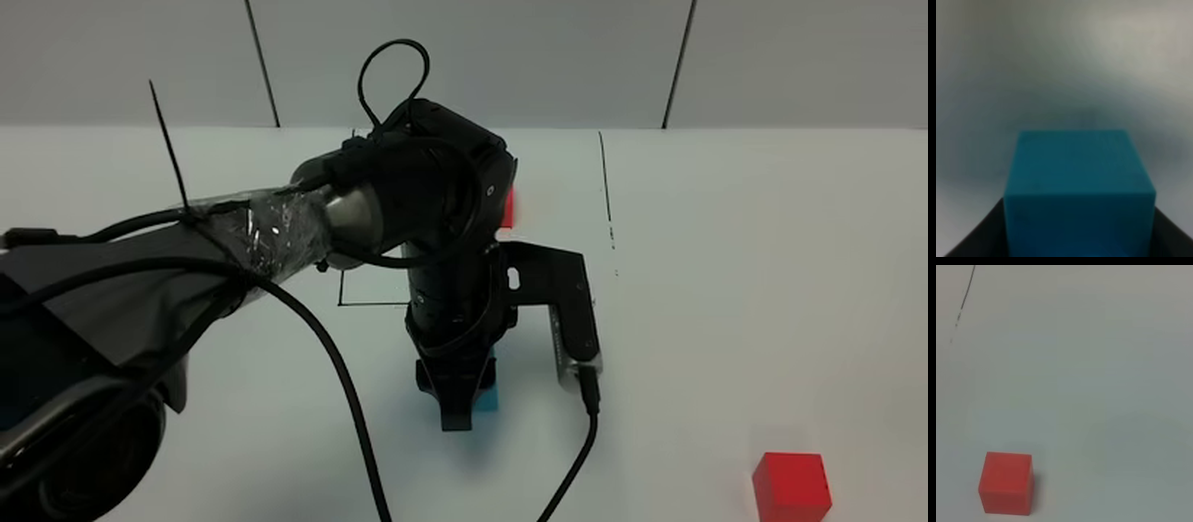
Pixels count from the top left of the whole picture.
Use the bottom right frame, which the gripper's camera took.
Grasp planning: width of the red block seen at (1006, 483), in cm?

I'd estimate 4.2 centimetres.

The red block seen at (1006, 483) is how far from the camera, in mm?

The depth is 335 millimetres.

